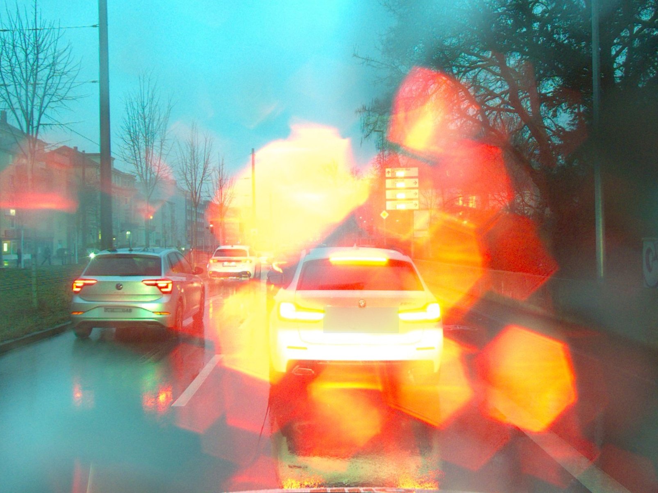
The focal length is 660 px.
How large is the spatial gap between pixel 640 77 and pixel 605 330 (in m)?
5.26

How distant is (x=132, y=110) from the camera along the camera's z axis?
24.1 metres

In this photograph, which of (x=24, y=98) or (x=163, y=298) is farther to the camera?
(x=24, y=98)

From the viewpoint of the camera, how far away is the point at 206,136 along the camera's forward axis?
33.9m

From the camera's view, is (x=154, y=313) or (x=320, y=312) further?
(x=154, y=313)

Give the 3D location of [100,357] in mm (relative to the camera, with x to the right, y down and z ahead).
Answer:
(-3423, 1582, 9937)

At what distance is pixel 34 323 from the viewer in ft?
37.2

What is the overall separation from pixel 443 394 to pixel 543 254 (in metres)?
13.1

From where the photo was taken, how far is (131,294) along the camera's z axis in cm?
1024

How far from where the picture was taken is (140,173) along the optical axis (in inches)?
951

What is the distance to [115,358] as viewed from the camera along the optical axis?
399 inches

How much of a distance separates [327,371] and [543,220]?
1514 centimetres

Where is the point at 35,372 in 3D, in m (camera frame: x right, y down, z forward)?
(-3.52, 1.44, 7.97)

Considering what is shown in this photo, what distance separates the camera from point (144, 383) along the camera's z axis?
398 inches

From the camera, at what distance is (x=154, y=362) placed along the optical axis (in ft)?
33.4

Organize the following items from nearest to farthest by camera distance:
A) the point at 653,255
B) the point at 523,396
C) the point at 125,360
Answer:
the point at 523,396
the point at 125,360
the point at 653,255

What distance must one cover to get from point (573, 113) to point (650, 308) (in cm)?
698

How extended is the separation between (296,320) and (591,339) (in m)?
6.19

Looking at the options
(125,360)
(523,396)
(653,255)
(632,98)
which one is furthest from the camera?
(632,98)

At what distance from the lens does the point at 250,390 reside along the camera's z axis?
243 inches

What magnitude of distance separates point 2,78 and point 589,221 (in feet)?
42.6

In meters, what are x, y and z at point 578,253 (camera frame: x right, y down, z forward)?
(5.82, 0.15, 15.53)
